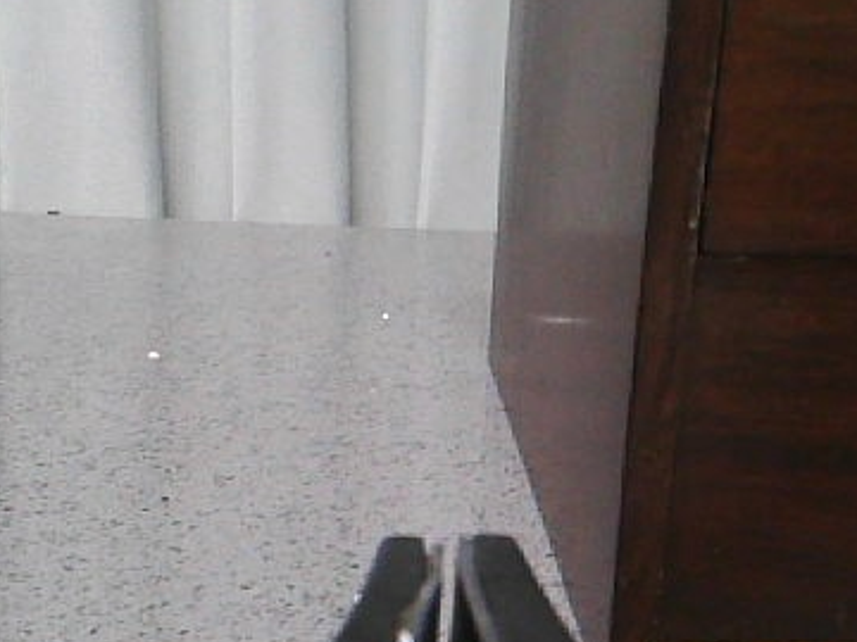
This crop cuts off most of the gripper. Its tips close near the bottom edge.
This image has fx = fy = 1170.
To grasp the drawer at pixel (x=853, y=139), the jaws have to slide right.
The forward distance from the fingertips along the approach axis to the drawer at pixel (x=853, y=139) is 16.1 centimetres.
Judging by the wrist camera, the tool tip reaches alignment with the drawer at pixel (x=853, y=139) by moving up.
